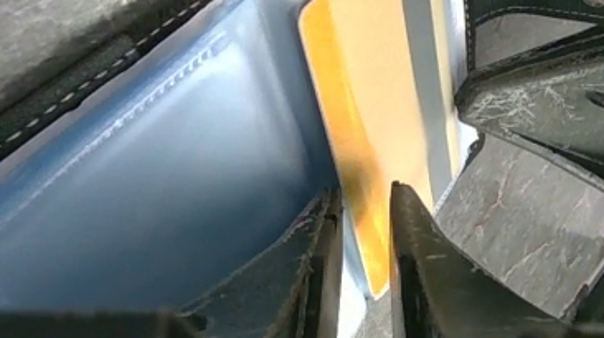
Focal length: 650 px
### How far from the camera would you say the orange card at (362, 88) is (inches)? Just the number.
6

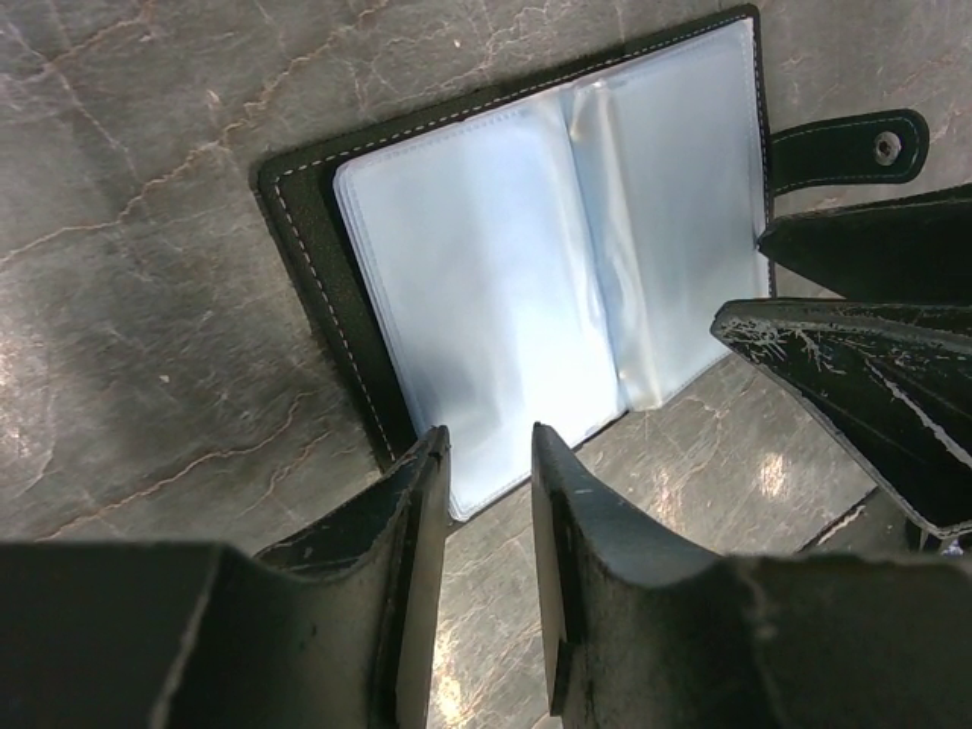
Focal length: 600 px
### How far from the camera would you say the silver stud is (inches)? Just the number.
7

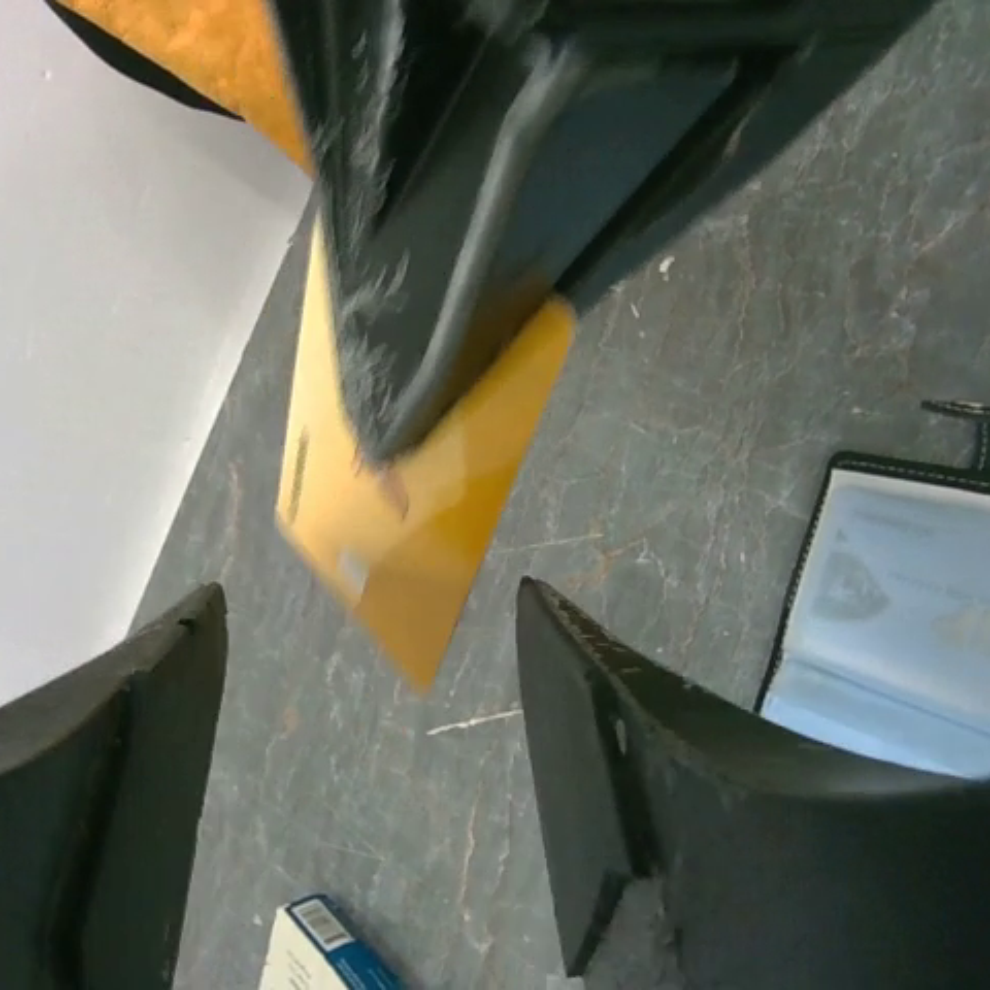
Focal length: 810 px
### How far from the camera would you say the pale blue-grey card at (916, 621) is (inches)? Just the number.
10

